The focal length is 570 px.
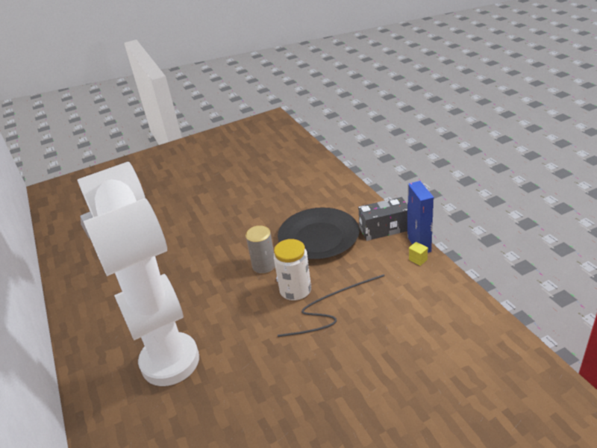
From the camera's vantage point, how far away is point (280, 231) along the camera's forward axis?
5.496 feet

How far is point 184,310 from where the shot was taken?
1491 millimetres

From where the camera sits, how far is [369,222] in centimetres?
159.4

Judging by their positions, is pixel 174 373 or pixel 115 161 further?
pixel 115 161

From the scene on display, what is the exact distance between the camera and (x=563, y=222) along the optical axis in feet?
8.727

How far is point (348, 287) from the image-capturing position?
1485mm

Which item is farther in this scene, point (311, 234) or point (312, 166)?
point (312, 166)

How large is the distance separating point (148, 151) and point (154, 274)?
119.2cm

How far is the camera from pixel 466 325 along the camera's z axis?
1350mm

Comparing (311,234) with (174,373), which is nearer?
(174,373)

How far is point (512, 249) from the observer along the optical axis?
2.554 metres

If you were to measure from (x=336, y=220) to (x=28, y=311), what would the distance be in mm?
859

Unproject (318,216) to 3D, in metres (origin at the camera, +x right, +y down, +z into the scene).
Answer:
(0.060, -0.021, 1.728)

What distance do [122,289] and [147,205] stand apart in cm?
21.7

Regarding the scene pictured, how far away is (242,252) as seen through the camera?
165.1 cm

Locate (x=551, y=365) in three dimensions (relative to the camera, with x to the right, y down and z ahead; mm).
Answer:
(547, 306, 1236)

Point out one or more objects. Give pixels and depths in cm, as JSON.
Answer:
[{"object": "box", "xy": [419, 214], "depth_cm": 148.0}, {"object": "plate", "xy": [321, 231], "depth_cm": 168.4}, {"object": "jar", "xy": [292, 269], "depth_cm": 140.5}]

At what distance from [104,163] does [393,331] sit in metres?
1.339
